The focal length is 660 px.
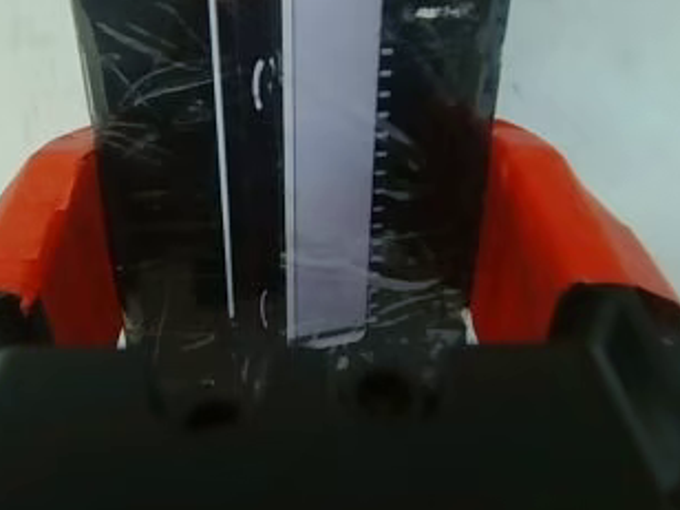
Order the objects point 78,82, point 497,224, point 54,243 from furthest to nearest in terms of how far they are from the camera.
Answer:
point 78,82
point 497,224
point 54,243

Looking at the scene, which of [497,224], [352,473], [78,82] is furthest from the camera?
[78,82]

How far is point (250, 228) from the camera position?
10.4 centimetres

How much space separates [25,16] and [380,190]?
0.088 metres

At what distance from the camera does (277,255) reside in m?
0.106

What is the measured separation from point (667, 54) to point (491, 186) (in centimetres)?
10.2

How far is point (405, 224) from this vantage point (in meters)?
0.108

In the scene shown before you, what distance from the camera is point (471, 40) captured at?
97 mm

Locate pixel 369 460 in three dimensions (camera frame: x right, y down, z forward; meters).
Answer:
(0.002, 0.015, 0.052)

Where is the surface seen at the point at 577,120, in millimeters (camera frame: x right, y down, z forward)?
(61, -35, 174)

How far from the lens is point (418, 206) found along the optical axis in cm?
10.7

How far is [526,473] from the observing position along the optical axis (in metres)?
0.052

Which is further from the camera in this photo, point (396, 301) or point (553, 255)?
point (396, 301)

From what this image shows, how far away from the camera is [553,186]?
0.100 metres

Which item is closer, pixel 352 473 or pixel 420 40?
pixel 352 473

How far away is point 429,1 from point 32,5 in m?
0.089

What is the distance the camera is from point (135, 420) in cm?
5.4

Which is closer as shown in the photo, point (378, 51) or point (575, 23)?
point (378, 51)

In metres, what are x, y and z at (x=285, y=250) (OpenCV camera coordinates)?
(-0.009, -0.001, 0.106)

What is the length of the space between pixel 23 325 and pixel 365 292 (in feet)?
0.177

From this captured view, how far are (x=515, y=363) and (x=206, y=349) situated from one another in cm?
6.6

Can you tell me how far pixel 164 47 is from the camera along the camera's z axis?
0.297ft
